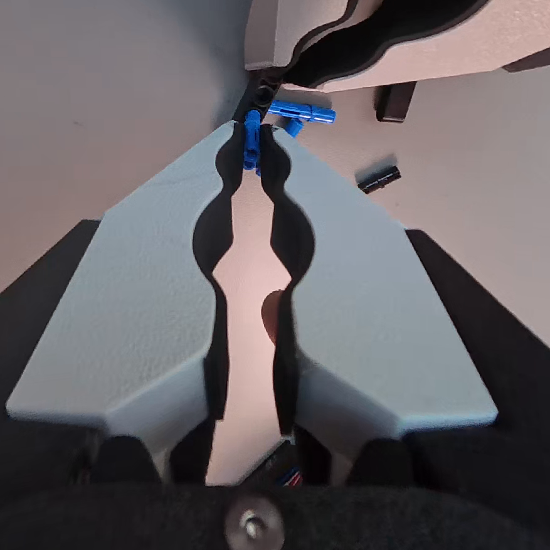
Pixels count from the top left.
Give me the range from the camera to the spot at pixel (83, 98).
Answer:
Roughly 147 mm.
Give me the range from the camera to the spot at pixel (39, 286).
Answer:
Roughly 82 mm.
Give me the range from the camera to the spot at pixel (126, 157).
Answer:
Roughly 163 mm.
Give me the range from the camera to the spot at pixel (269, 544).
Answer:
Roughly 58 mm.
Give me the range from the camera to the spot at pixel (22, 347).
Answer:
Roughly 74 mm.
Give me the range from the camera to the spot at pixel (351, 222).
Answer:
Roughly 97 mm.
